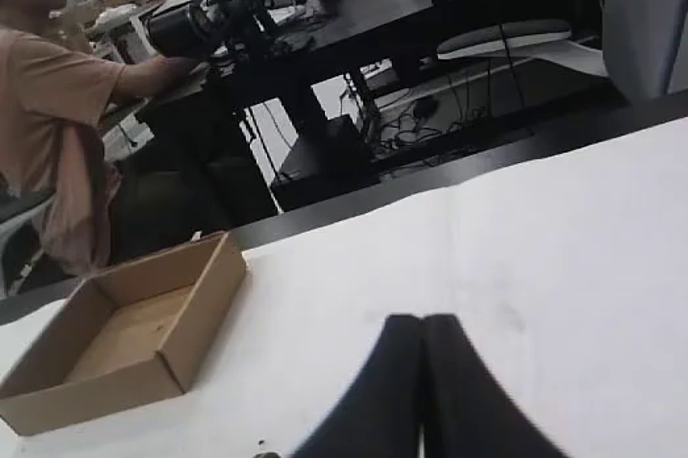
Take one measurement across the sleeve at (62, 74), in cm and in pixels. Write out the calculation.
Actual size ≈ 14.3 cm
Endpoints: (49, 115), (70, 51)
Size in pixels = sqrt((70 - 49)^2 + (115 - 51)^2) = 67 px
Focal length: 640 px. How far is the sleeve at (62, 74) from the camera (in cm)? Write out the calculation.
Depth = focal length * actual size / size in pixels = 640 * 14.3 / 67 = 136.6 cm
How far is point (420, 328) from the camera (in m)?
0.11
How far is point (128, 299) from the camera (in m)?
0.60
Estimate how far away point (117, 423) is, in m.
0.46
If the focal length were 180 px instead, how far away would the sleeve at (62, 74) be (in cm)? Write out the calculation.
Depth = focal length * actual size / size in pixels = 180 * 14.3 / 67 = 38.4 cm
